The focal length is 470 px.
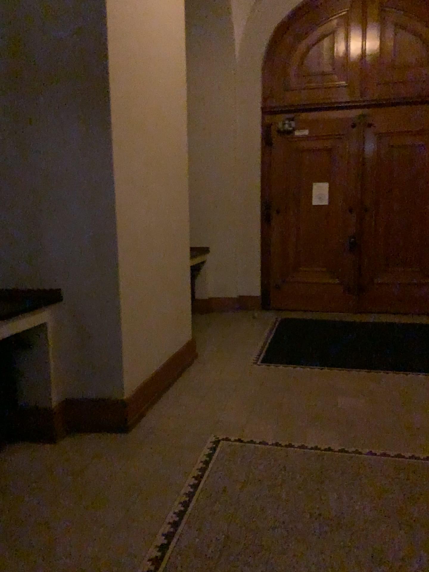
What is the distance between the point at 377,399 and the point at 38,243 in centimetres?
265

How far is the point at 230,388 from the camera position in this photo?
3.86 meters

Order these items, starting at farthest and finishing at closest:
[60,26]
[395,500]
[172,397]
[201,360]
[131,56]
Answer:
1. [201,360]
2. [172,397]
3. [131,56]
4. [60,26]
5. [395,500]

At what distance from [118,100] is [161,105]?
0.76 m

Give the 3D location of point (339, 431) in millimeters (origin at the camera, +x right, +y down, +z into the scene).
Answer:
(812, 976, 3057)

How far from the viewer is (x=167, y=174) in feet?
12.6

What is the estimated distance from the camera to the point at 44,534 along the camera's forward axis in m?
2.11

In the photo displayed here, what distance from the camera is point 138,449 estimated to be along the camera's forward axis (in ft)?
9.41

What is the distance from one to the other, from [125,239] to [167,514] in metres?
1.64

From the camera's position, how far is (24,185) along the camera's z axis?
3.01 m

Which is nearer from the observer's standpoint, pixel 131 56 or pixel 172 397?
pixel 131 56

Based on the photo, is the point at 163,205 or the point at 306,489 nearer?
the point at 306,489

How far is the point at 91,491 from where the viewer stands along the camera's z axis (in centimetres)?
242

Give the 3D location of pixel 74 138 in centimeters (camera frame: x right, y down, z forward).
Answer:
(-87, -88, 294)

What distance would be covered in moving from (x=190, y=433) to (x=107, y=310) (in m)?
0.96

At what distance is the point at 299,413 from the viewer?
11.0 feet

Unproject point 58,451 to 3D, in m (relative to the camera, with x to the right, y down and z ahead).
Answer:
(-0.93, 1.03, 2.84)

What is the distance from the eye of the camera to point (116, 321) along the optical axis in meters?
3.08

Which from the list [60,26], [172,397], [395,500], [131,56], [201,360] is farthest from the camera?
[201,360]

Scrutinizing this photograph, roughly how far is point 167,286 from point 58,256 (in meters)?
1.08

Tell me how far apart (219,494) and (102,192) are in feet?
6.14

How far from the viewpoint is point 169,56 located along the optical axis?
3742 mm

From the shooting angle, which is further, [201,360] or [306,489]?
[201,360]
